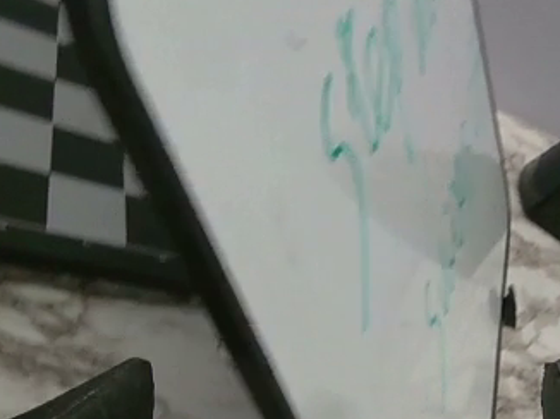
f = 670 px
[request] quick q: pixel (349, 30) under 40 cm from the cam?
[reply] yes
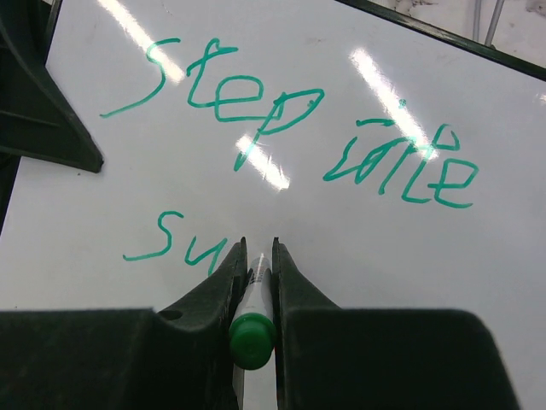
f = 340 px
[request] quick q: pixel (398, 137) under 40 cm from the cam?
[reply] yes
